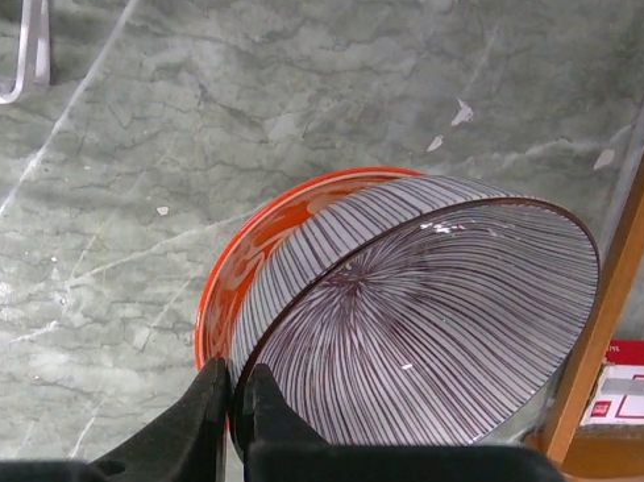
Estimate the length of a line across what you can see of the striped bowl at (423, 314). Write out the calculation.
Physical size ≈ 12.0 cm
Edges: (218, 259), (564, 358)
Size in the image = sqrt((564 - 218)^2 + (358 - 259)^2) = 360 px
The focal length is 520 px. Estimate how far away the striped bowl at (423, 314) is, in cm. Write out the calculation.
Distance = focal length * physical size / size in the image = 520 * 12.0 / 360 = 17.3 cm
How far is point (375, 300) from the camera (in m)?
0.183
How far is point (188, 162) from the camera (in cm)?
20.4
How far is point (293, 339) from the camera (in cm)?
17.2
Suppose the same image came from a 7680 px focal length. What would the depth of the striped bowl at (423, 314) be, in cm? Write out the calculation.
Distance = focal length * physical size / size in the image = 7680 * 12.0 / 360 = 256.0 cm
